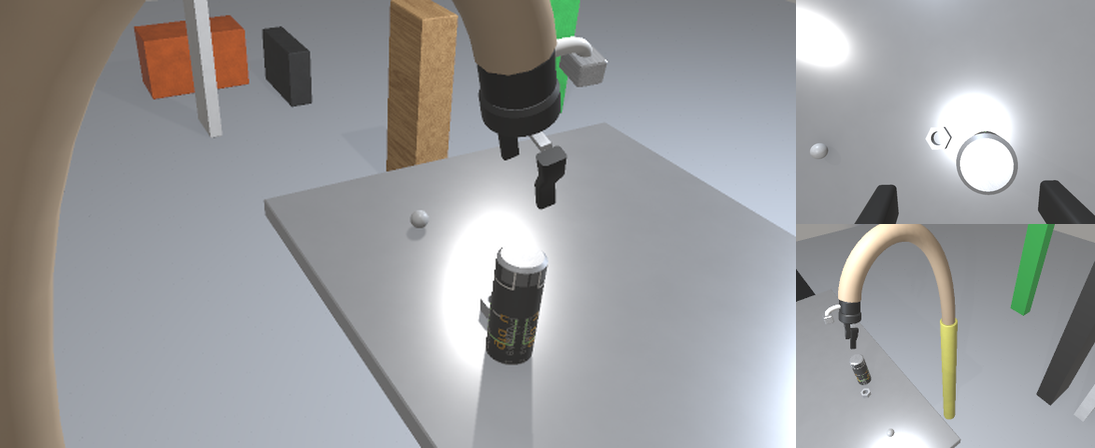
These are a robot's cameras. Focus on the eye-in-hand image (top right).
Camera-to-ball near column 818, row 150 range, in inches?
13.4 inches
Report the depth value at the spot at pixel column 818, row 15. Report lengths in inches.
15.2 inches
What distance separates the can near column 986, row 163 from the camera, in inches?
7.3 inches
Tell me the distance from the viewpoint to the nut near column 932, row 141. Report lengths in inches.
12.5 inches
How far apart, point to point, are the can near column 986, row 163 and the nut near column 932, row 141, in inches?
5.7 inches
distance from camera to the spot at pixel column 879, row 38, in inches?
14.2 inches
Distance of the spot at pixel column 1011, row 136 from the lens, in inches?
12.2 inches
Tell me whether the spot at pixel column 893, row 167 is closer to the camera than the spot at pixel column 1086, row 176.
No
